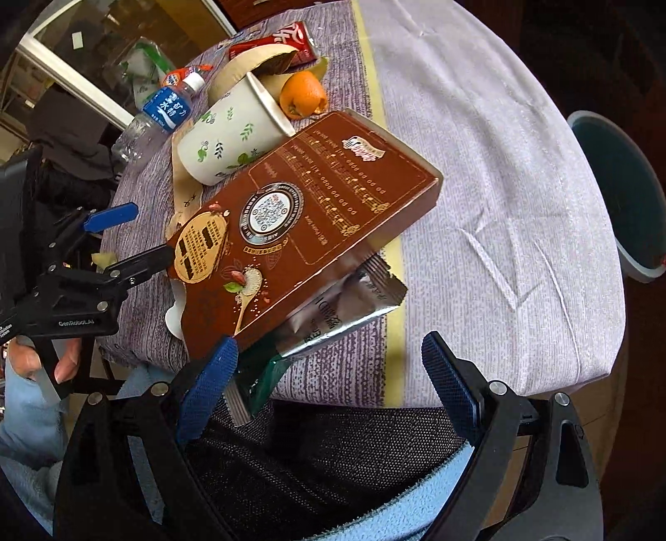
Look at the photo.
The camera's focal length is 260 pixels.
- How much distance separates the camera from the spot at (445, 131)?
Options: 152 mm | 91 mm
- 152 mm
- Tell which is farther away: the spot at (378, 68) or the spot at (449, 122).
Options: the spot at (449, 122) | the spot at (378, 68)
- the spot at (378, 68)
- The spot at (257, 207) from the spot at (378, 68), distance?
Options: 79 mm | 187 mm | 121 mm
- 187 mm
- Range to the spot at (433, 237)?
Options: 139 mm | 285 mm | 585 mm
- 139 mm
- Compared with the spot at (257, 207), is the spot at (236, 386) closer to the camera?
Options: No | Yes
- Yes
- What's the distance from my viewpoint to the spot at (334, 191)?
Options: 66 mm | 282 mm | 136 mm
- 136 mm
